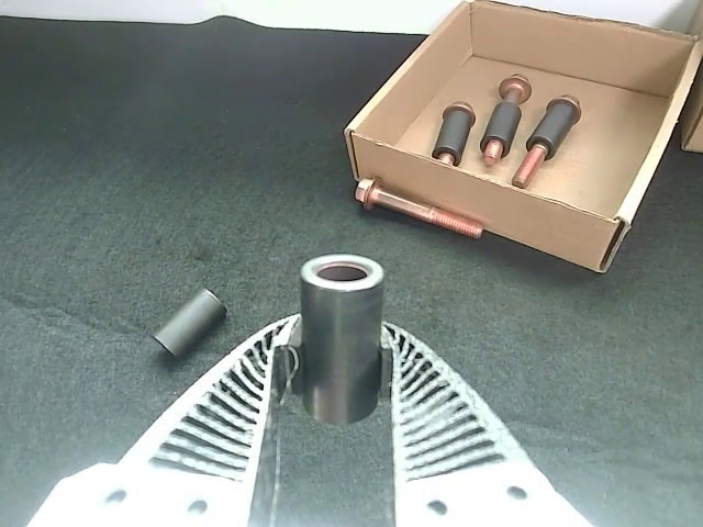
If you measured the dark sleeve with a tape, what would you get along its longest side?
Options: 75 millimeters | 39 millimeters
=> 39 millimeters
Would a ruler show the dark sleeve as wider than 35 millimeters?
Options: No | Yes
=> No
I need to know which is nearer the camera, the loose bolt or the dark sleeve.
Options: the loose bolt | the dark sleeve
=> the dark sleeve
